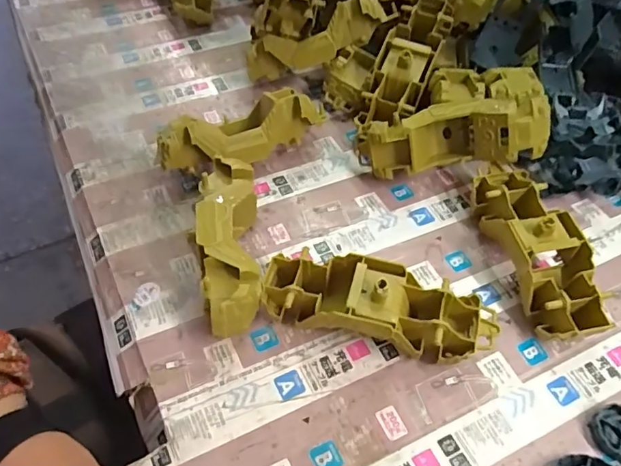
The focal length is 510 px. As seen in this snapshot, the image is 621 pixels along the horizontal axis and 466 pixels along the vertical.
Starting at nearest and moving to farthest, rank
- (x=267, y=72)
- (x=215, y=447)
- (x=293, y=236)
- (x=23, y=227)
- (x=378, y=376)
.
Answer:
(x=215, y=447) < (x=378, y=376) < (x=293, y=236) < (x=267, y=72) < (x=23, y=227)

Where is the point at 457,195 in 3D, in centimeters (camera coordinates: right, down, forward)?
(14.7, -3.6, 52.0)

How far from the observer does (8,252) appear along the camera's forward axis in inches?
51.77

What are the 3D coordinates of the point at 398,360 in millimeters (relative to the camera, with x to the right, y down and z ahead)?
(70, 103, 402)

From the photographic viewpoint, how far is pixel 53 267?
1290 millimetres

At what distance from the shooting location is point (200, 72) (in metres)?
0.655

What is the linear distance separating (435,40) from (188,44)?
1.078ft

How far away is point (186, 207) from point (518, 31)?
0.435 metres

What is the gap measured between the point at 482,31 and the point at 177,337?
0.483 meters

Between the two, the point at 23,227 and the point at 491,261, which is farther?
the point at 23,227

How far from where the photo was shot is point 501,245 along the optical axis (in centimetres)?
47.4

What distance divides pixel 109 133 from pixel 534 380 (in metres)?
0.490

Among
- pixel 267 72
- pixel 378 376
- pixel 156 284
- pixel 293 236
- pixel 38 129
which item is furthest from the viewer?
pixel 38 129

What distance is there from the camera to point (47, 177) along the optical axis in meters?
1.543

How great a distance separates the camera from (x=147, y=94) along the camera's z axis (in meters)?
0.616

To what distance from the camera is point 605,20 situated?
579 millimetres

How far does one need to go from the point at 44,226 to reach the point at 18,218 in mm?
110

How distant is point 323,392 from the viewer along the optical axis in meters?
0.381

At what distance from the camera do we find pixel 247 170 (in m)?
0.456

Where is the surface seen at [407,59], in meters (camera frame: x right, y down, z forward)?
(0.099, -0.178, 0.544)

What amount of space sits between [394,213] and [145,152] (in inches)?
10.78

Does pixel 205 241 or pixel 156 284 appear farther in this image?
pixel 156 284

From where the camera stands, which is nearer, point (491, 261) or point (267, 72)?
point (491, 261)
